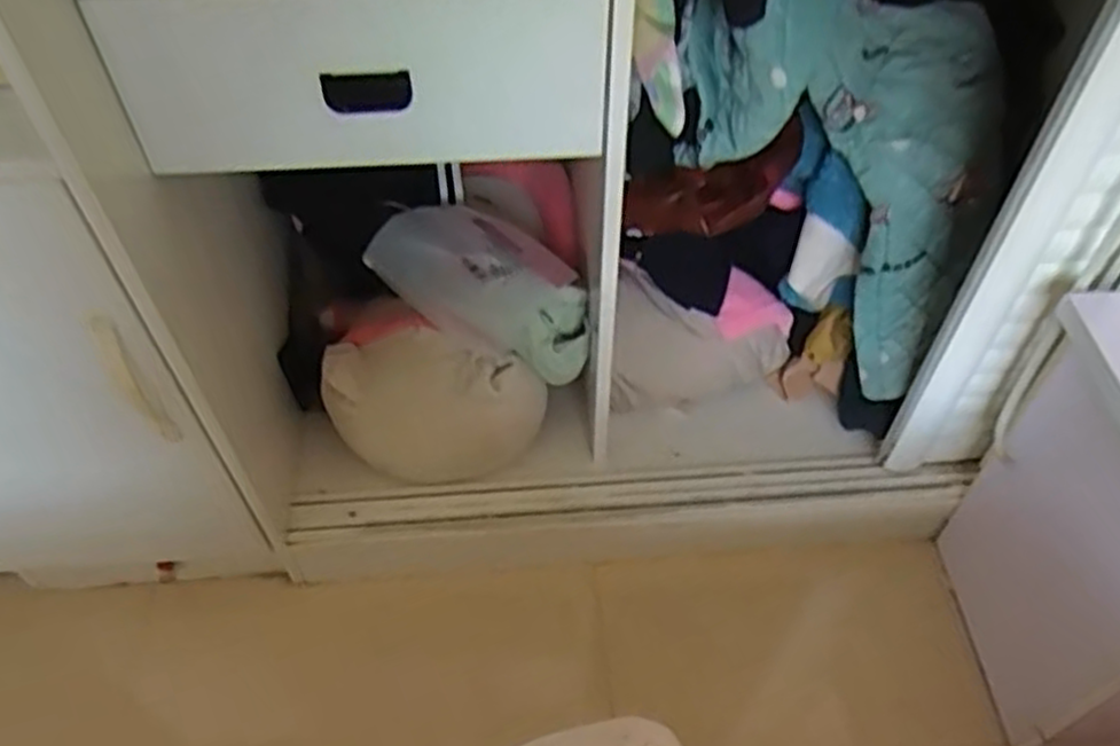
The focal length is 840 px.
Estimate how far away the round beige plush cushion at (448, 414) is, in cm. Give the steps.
Edge pixels: (322, 401), (548, 401)
Real size ≈ 28.6 cm
Size in the image = 548 - 322 = 226 px
Distance from the camera = focal length × real size / size in the image = 840 × 28.6 / 226 = 106.3 cm
